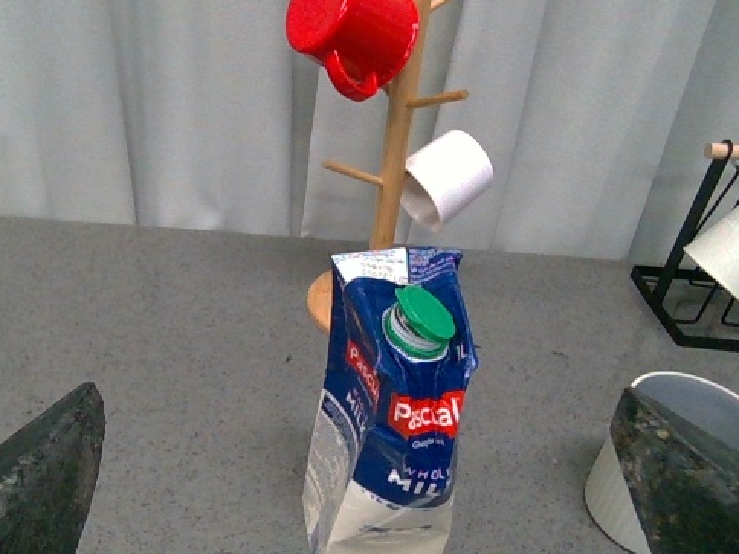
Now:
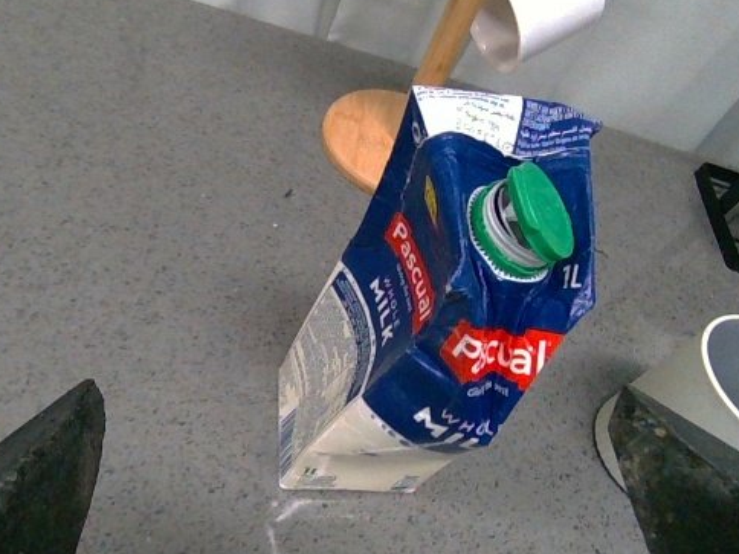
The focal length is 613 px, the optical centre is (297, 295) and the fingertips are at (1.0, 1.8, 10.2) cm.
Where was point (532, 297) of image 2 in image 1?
[439, 371]
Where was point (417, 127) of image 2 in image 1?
[339, 279]
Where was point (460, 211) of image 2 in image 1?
[374, 323]
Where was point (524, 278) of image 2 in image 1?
[429, 358]
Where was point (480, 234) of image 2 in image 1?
[391, 336]
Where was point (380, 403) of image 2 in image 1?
[363, 477]
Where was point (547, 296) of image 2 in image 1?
[449, 368]
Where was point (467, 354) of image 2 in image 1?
[402, 416]
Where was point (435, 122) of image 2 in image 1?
[348, 274]
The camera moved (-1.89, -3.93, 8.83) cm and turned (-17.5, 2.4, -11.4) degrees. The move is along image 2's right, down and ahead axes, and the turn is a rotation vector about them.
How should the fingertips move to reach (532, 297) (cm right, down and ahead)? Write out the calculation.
Same point in image 1: (439, 371)
Lens distortion: small
Without the rotation = (439, 371) rotated by (17.5, -2.4, 11.4) degrees = (413, 208)
Parallax in x = 413 - 532 = -119 px
Pixels from centre = 413 - 297 = 116 px
Depth = (focal length * move right - pixels from centre * move ahead) / parallax = (613 * (-1.89) - 116 * 8.83) / (-119) = (-1158.57 - 1024.28) / (-119) = -2182.85 / (-119) = 18.3 cm
Right of the camera = (x - centre x) * depth / focal length = (532 - 297) * 18.3 / 613 = 7.0 cm
Down from the camera = (y - centre y) * depth / focal length = (297 - 295) * 18.3 / 613 = 0.1 cm
Offset = (right, down, depth) - fingertips = (7.0, 0.1, 18.3) - (1.0, 1.8, 10.2) = (6.0, -1.7, 8.1) cm
Between the fingers? no
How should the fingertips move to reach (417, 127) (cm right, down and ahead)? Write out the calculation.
Same point in image 1: (339, 279)
Lens distortion: small
Without the rotation = (339, 279) rotated by (17.5, -2.4, 11.4) degrees = (337, 92)
Parallax in x = 337 - 417 = -80 px
Pixels from centre = 337 - 297 = 40 px
Depth = (focal length * move right - pixels from centre * move ahead) / parallax = (613 * (-1.89) - 40 * 8.83) / (-80) = (-1158.57 - 353.2) / (-80) = -1511.77 / (-80) = 18.9 cm
Right of the camera = (x - centre x) * depth / focal length = (417 - 297) * 18.9 / 613 = 3.7 cm
Down from the camera = (y - centre y) * depth / focal length = (127 - 295) * 18.9 / 613 = -5.2 cm
Offset = (right, down, depth) - fingertips = (3.7, -5.2, 18.9) - (1.0, 1.8, 10.2) = (2.7, -7.0, 8.7) cm
Between the fingers? no
